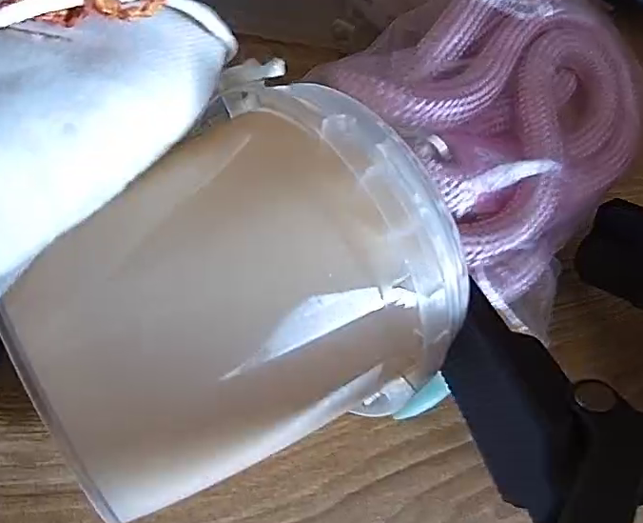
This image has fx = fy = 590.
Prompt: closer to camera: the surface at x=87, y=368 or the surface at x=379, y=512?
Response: the surface at x=87, y=368

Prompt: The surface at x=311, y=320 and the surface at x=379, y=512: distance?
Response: approximately 0.081 meters

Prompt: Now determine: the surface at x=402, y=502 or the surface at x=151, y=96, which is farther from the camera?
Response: the surface at x=402, y=502

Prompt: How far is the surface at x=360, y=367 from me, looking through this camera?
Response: approximately 0.089 meters

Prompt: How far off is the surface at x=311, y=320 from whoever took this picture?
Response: approximately 0.083 meters

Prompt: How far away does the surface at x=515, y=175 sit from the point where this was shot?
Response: approximately 0.128 meters

